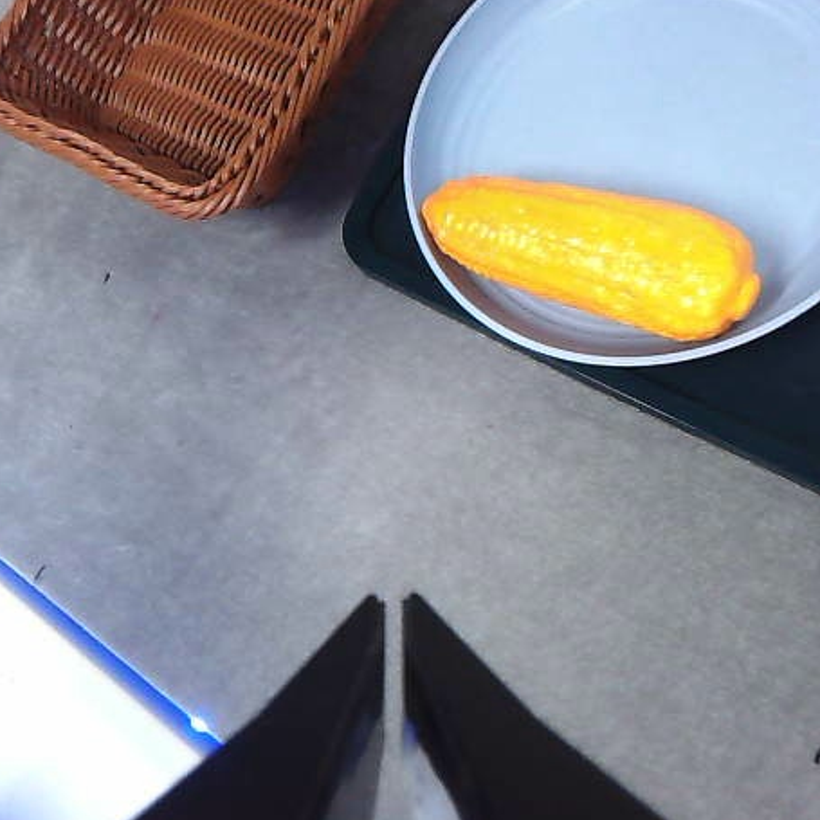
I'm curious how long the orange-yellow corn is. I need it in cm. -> 13.3 centimeters or so.
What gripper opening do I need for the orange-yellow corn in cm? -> 4.5 centimeters or so.
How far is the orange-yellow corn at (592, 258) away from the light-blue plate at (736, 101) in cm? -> Just about 10.6 centimeters.
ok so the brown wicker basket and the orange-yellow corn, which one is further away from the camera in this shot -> The brown wicker basket, by depth.
